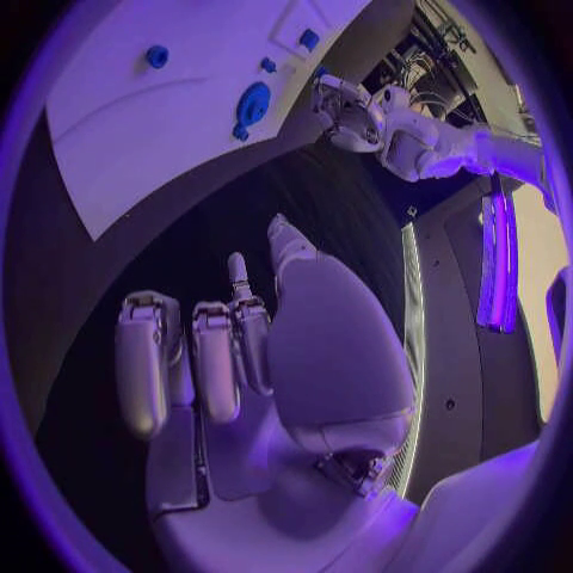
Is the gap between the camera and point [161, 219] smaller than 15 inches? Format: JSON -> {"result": true}
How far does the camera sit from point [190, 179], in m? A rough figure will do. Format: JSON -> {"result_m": 0.22}
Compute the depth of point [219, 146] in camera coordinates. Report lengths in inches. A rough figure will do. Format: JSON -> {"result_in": 8}
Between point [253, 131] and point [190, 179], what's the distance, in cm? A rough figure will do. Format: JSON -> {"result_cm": 14}
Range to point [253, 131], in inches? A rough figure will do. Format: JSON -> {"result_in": 10}
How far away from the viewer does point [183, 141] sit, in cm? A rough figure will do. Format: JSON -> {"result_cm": 14}
